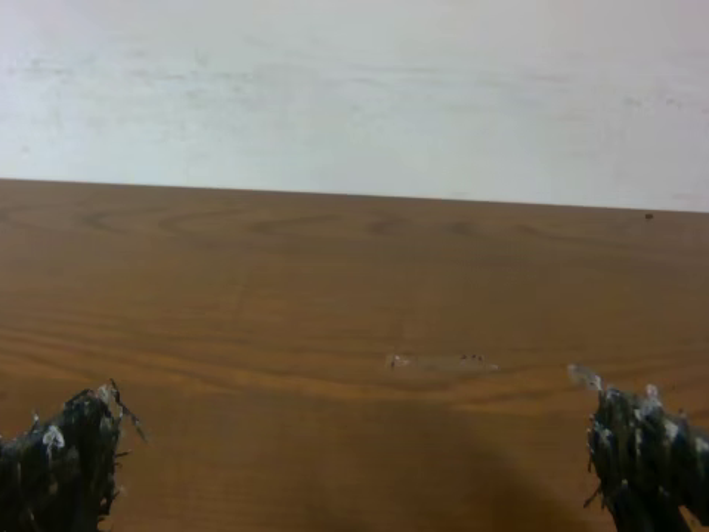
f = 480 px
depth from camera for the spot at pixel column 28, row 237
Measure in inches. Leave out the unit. 19.6
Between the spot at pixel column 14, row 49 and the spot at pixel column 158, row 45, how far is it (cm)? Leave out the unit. 17.9
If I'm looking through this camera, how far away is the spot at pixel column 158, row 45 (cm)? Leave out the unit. 53.7
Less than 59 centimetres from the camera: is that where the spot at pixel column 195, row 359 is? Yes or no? yes
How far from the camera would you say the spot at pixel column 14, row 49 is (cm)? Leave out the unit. 54.9
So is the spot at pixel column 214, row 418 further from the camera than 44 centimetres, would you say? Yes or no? no
